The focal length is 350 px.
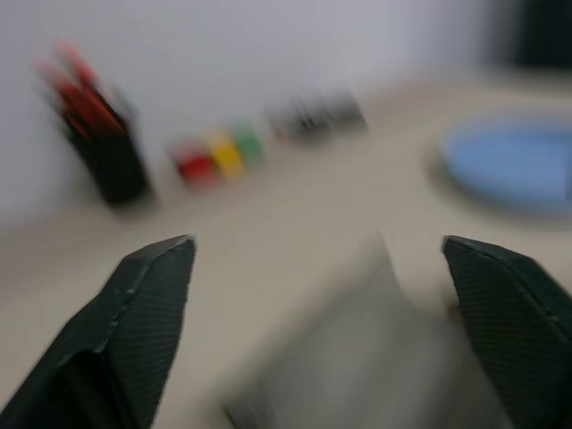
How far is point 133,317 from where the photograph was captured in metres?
0.064

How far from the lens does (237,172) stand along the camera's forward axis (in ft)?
1.779

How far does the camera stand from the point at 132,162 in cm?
45.6

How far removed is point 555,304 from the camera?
0.205ft

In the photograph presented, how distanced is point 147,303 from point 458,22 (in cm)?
100.7

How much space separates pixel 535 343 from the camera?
0.207 ft

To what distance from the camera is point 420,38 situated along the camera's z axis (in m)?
0.802

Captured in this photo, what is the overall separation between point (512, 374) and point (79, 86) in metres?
0.517

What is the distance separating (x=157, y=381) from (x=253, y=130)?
23.11 inches

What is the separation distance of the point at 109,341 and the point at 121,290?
0.035 feet

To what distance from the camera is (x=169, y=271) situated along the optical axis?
0.083 metres

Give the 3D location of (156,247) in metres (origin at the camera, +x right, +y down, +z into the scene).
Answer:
(-0.032, 0.008, 0.086)

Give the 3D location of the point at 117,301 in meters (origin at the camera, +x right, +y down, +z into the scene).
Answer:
(-0.031, 0.016, 0.064)

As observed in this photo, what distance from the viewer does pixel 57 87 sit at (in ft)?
1.462

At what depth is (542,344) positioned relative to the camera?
62mm

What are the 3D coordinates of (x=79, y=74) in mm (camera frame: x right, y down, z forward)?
(-268, -183, 451)
